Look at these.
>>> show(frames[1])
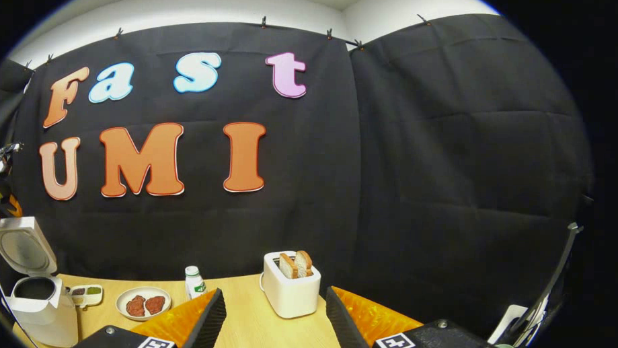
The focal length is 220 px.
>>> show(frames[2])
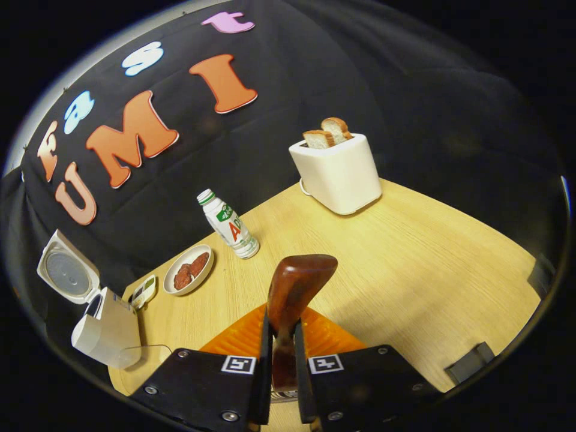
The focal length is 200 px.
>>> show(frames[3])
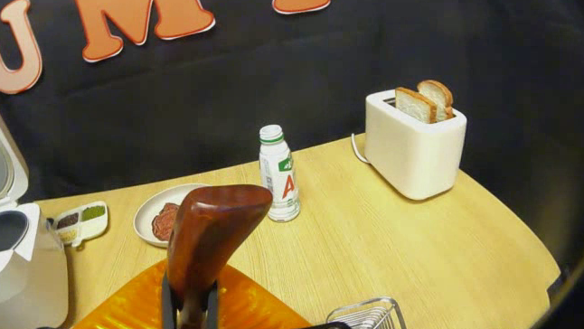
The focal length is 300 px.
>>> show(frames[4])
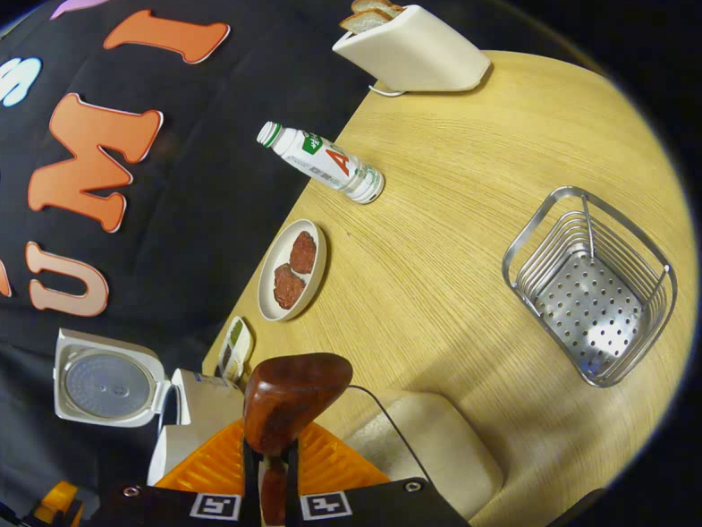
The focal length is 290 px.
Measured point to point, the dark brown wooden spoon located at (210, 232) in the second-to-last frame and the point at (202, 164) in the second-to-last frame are 0.774 m apart.
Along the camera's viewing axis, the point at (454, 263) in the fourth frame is 0.292 m out.
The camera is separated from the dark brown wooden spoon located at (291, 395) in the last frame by 0.074 m.
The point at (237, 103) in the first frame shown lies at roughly 0.786 m from the camera.
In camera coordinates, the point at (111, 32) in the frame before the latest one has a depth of 0.539 m.
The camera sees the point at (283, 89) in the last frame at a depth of 0.541 m.
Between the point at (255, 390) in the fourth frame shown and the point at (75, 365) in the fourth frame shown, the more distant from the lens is the point at (75, 365) in the fourth frame shown.
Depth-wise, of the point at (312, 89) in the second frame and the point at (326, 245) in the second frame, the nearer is the point at (326, 245) in the second frame.
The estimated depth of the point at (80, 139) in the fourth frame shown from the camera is 0.371 m.
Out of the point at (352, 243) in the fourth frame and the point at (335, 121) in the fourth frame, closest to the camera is the point at (352, 243) in the fourth frame.
